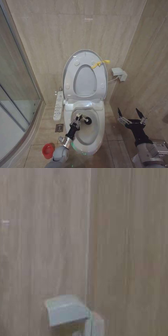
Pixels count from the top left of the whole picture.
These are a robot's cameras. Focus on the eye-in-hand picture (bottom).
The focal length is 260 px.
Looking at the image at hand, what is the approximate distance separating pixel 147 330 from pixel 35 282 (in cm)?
35.3

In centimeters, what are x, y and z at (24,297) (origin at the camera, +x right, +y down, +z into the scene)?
(-17.8, 10.1, 73.6)

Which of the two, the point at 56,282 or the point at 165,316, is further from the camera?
the point at 56,282

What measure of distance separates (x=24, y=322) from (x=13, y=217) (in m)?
0.240

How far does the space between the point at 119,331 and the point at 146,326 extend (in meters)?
0.115

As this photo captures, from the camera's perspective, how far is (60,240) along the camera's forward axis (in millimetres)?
779

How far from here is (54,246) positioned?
773 millimetres

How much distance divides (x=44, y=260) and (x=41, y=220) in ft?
0.293

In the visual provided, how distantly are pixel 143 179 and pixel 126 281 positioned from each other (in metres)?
0.168

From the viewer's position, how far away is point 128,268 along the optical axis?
0.611 metres

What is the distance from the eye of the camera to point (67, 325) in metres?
0.764

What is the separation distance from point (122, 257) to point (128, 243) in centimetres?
3.4

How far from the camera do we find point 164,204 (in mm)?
496

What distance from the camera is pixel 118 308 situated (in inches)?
25.36

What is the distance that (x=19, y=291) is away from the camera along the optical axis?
733mm

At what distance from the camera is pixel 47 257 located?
0.764 metres

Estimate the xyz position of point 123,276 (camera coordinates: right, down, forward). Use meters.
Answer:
(0.089, 0.044, 0.629)

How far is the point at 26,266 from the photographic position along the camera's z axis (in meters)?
0.745

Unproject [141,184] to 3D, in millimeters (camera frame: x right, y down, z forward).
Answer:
(114, -102, 576)
